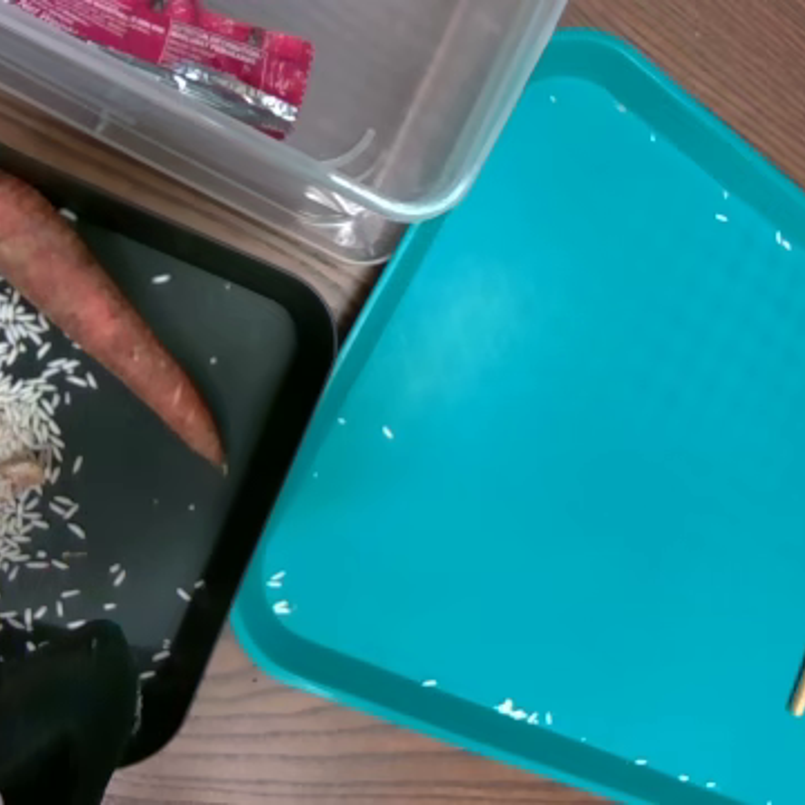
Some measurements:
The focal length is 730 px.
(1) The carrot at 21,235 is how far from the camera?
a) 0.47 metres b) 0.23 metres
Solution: b
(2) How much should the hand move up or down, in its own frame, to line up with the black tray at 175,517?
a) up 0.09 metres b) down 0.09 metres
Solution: b
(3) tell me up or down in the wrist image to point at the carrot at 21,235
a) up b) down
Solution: a
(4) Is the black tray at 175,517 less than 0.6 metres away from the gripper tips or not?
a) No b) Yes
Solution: b
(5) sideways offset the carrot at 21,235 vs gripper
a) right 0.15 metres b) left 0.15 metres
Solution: b
